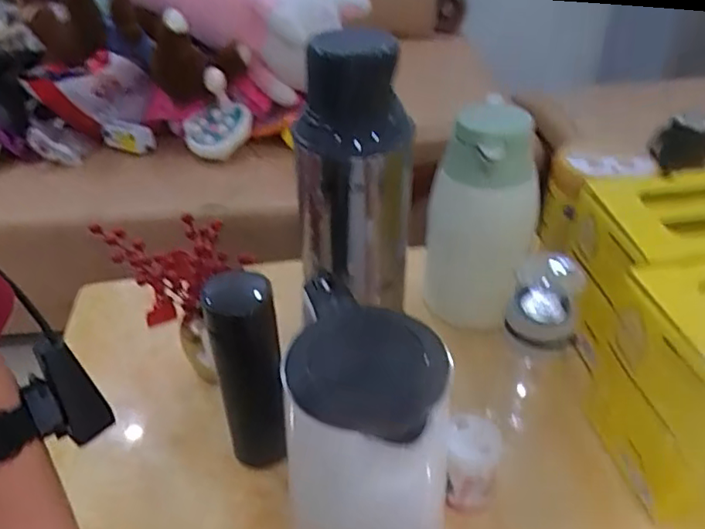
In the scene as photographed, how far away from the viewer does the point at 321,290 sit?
544mm

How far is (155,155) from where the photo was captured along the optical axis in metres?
1.479

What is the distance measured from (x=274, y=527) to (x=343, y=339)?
0.227 m

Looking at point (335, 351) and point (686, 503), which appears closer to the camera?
point (335, 351)

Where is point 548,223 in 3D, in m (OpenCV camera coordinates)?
(0.281, -0.058, 0.869)

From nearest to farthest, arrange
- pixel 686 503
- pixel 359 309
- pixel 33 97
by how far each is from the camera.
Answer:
pixel 359 309 < pixel 686 503 < pixel 33 97

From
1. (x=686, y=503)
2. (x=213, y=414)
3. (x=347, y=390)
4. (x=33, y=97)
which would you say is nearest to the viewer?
(x=347, y=390)

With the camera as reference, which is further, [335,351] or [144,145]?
[144,145]

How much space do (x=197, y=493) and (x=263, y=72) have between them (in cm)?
108.9

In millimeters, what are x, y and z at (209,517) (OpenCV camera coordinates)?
(-134, 237, 568)

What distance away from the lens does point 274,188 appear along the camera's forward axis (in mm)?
1190

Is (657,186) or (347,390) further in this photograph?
(657,186)

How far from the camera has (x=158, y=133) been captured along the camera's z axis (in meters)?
1.537

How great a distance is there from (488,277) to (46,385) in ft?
2.360

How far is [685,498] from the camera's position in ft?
1.907

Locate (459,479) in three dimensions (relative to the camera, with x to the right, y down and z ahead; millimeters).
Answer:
(103, 208, 585)

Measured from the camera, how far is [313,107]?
609 millimetres

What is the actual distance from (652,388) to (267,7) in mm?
1070

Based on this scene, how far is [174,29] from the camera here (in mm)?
1324

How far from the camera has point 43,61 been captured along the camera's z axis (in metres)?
1.358

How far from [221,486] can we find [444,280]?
0.560 m

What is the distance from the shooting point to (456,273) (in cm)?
101.0

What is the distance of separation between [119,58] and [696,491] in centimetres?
127.7
